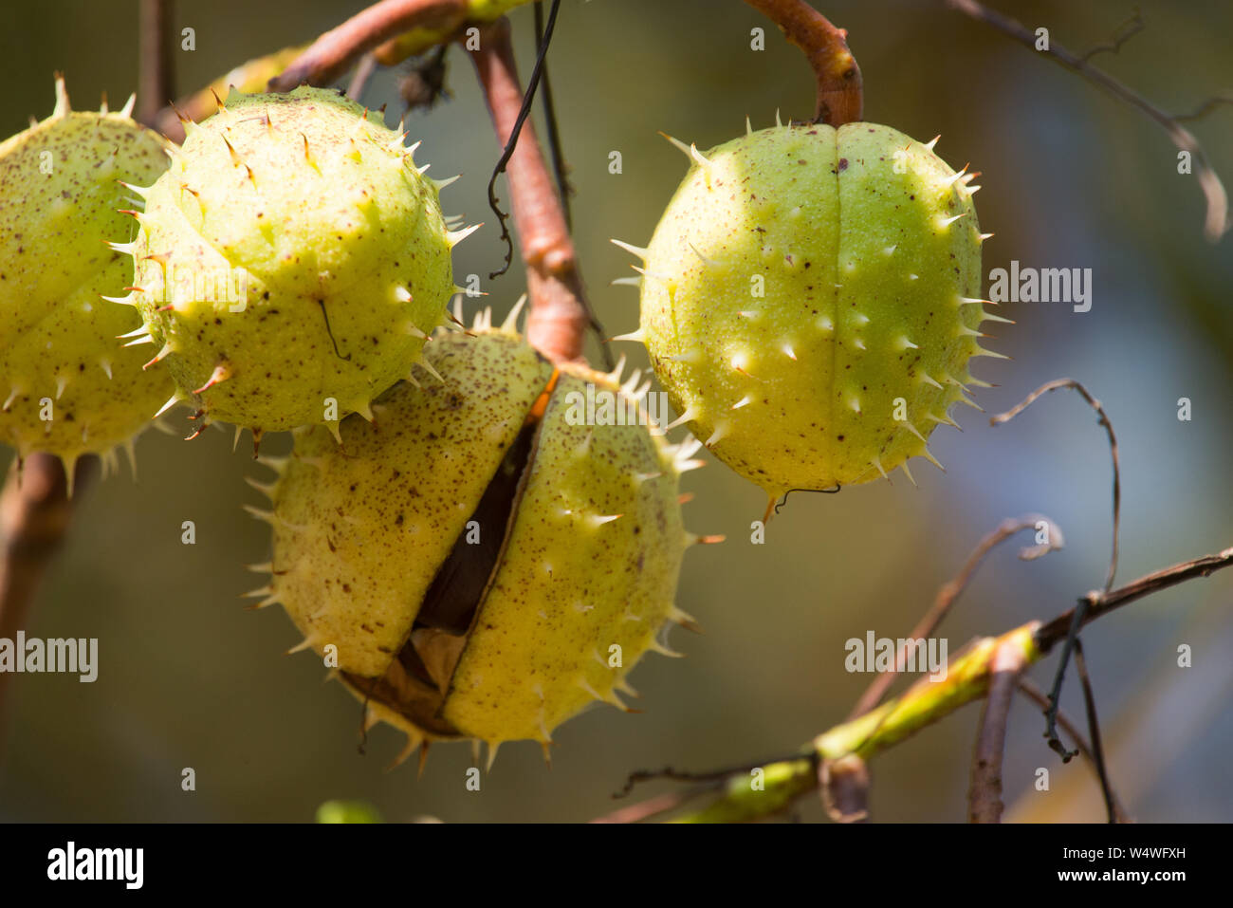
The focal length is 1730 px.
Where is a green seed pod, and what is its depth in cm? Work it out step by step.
Pixel: (481, 546)
Endpoints: (263, 601), (691, 464)
Span in pixels = √((691 − 263)² + (601 − 464)²) = 449 px
Real span ≈ 5.8 cm
Distance = focal length × real span / span in pixels = 1730 × 5.8 / 449 = 22.3 cm
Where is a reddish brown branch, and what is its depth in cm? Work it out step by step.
Pixel: (535, 209)
Endpoints: (488, 26), (570, 360)
Span in pixels = √((570 − 488)² + (360 − 26)²) = 344 px
Real span ≈ 4.9 cm
Distance = focal length × real span / span in pixels = 1730 × 4.9 / 344 = 24.6 cm
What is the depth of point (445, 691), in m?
0.226
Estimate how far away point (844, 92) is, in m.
0.217
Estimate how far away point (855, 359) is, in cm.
20.3
